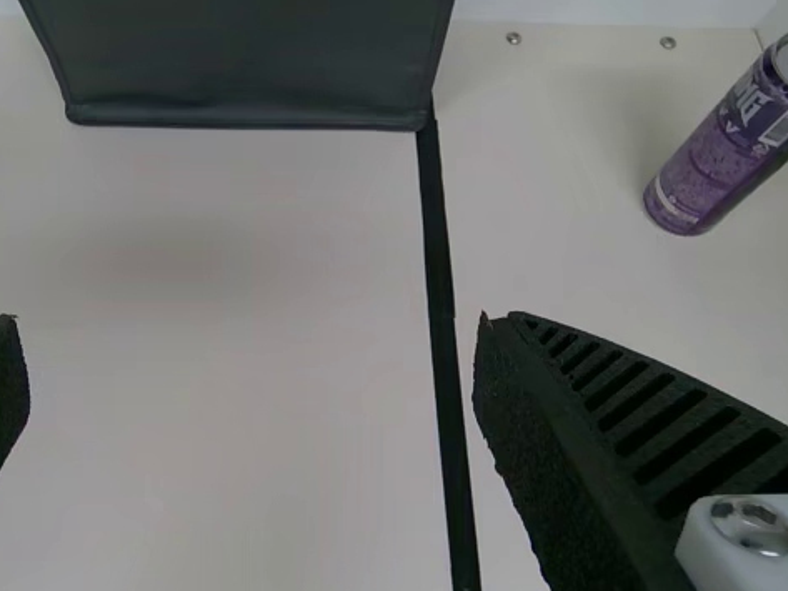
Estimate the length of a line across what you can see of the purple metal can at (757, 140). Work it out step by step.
Real size: about 5.4 cm
Endpoints: (717, 104), (782, 163)
Apparent size = sqrt((782 - 717)^2 + (163 - 104)^2) = 88 px
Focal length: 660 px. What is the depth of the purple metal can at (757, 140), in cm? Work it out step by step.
Distance = focal length * real size / apparent size = 660 * 5.4 / 88 = 40.5 cm
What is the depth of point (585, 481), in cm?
7.4
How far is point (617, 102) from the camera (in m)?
0.56
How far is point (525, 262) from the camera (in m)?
0.49
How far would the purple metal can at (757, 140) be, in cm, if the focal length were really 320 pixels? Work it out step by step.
Distance = focal length * real size / apparent size = 320 * 5.4 / 88 = 19.6 cm
